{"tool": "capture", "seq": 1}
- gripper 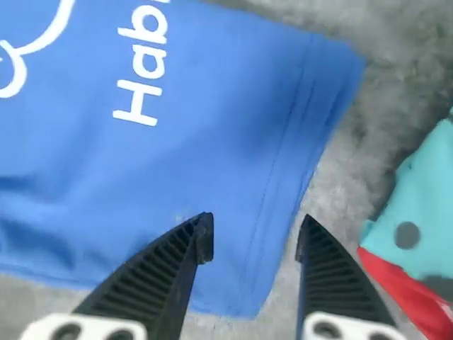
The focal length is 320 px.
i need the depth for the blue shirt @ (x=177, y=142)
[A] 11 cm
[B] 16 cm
B
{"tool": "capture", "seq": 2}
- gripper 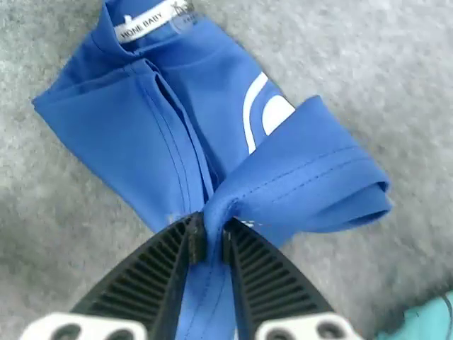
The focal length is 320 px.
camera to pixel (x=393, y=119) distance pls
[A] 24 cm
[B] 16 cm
A
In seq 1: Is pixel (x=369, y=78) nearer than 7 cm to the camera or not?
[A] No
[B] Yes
A
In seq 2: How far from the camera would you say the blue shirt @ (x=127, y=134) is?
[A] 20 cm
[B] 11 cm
A
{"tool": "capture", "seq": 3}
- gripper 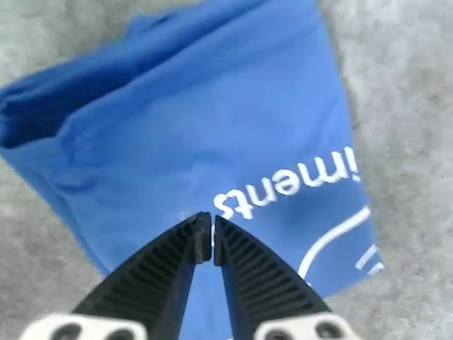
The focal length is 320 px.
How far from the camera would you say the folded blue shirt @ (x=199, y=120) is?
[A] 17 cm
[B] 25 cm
A
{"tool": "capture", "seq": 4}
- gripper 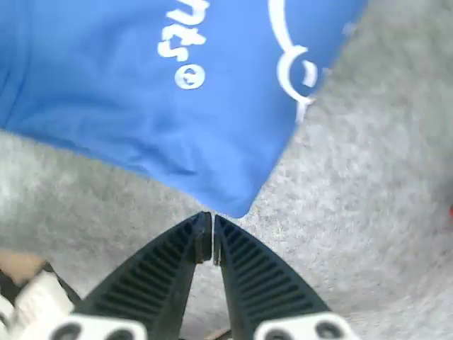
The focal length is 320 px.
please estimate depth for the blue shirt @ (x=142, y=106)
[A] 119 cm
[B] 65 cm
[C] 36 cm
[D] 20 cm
D
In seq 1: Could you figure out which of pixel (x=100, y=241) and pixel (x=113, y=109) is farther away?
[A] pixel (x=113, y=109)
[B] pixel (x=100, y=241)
B
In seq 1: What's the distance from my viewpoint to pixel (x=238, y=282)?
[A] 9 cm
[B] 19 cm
B
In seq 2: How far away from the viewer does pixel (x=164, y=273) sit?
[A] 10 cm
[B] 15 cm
A
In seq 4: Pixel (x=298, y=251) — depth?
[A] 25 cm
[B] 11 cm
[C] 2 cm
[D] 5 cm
A
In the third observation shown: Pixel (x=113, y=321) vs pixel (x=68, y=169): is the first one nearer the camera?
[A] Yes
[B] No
A
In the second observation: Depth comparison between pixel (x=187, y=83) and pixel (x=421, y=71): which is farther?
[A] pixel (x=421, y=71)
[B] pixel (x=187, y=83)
A
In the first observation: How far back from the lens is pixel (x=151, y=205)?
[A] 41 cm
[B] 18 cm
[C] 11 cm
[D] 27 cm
B
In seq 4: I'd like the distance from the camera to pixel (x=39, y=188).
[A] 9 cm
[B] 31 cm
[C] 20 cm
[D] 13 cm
C
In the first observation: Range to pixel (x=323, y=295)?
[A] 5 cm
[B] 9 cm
B
